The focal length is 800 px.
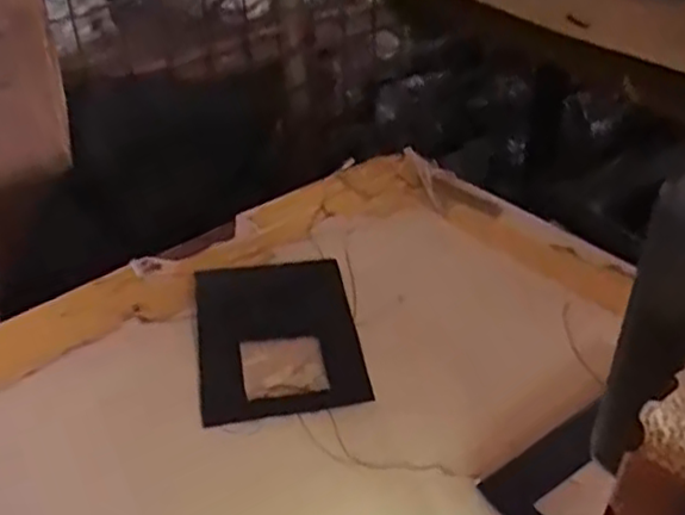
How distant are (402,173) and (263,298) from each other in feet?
0.579

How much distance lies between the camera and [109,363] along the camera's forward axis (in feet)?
1.472

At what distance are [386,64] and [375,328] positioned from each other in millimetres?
1761

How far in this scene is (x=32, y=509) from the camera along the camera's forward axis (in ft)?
1.228

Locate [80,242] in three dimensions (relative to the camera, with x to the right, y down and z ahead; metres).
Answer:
(-0.312, -0.018, 0.955)

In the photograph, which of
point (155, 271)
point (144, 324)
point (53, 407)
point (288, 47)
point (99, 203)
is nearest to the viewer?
point (53, 407)

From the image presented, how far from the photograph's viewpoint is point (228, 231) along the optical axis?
552 mm

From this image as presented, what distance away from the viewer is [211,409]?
0.418 metres

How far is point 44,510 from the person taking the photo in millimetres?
374

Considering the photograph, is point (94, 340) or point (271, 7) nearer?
point (94, 340)

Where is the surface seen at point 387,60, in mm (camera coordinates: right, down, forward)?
(120, -523, 2118)

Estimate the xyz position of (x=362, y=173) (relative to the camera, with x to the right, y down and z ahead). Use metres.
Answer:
(0.016, -0.064, 0.612)

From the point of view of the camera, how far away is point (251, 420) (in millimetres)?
409

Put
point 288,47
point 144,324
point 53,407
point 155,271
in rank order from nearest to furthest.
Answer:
point 53,407 → point 144,324 → point 155,271 → point 288,47

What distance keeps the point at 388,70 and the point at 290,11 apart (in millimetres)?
996

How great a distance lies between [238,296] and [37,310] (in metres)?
0.119

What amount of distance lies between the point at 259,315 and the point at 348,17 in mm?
879

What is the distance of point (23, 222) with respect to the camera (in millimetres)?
988

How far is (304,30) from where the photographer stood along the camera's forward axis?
4.188 feet

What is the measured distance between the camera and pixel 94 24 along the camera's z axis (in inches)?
41.69

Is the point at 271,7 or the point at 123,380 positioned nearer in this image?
the point at 123,380

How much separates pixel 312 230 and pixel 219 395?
16.3 centimetres

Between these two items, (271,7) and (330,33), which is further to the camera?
(330,33)
